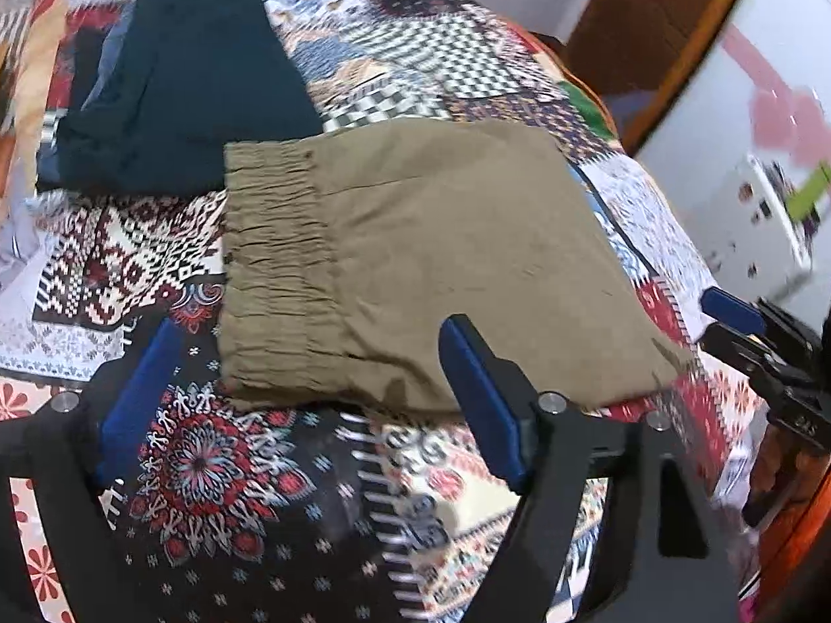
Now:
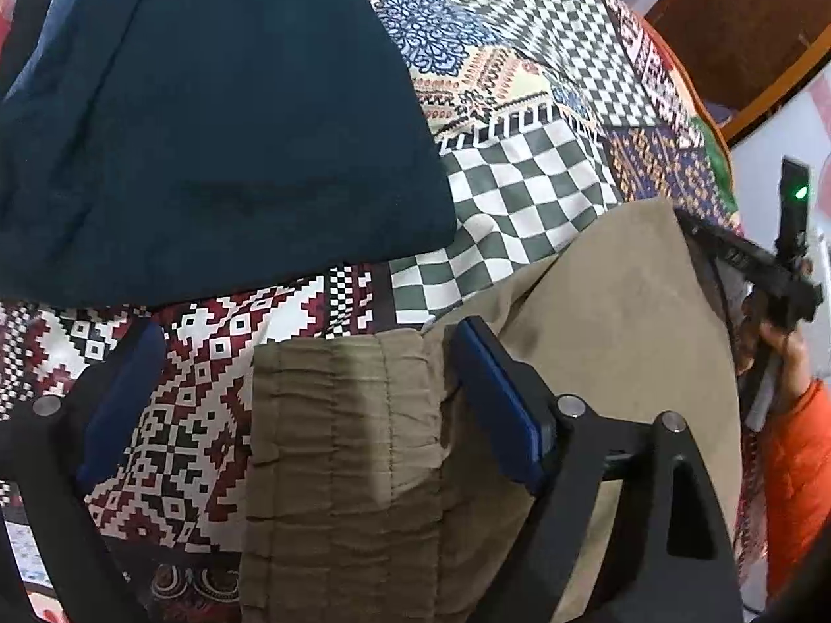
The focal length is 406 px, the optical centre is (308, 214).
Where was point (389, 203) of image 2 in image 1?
[291, 133]
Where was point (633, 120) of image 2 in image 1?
[495, 92]
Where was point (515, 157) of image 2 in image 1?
[363, 107]
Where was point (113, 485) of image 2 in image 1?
[150, 278]
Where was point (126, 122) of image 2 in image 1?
[157, 111]
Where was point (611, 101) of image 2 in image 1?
[475, 83]
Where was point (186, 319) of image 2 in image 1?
[192, 203]
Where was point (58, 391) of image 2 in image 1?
[114, 256]
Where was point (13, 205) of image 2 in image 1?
[102, 144]
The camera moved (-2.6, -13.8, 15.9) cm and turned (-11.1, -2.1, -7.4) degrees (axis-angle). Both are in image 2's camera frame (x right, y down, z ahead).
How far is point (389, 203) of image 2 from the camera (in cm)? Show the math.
In image 1: (291, 133)
Lens distortion: small
With the camera's turn undone = (291, 133) rotated by (11.1, 2.1, 7.4) degrees = (322, 46)
Shift in y = 46 - 203 = -157 px
Pixels from centre = 46 - 214 = -168 px
Depth = (focal length · move down - pixels from centre · move ahead) / shift = (406 · (-13.8) - (-168) · 15.9) / (-157) = (-5602.8 - (-2671.2)) / (-157) = -2931.6 / (-157) = 18.7 cm
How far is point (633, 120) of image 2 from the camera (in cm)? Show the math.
In image 1: (495, 92)
Lens distortion: too large to triangulate
Depth by eye ≈ 31.7 cm
